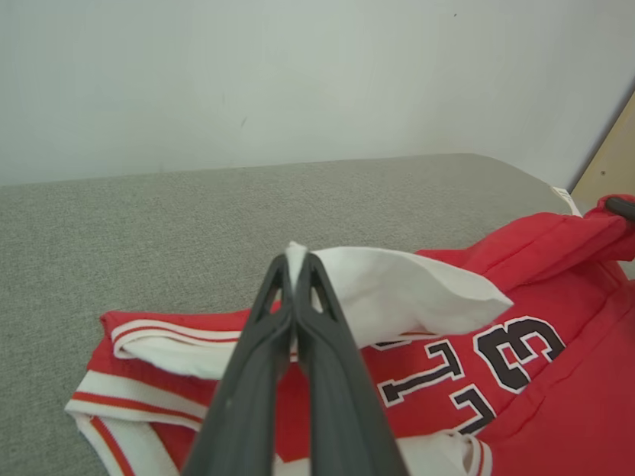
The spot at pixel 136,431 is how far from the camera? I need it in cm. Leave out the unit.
15.4

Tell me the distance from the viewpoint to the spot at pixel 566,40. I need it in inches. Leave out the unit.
32.2

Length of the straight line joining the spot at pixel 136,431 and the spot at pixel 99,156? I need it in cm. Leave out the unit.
40.2

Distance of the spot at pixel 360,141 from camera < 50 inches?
yes

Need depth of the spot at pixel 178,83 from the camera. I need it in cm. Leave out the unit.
45.9

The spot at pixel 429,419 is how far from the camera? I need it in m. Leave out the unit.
0.203

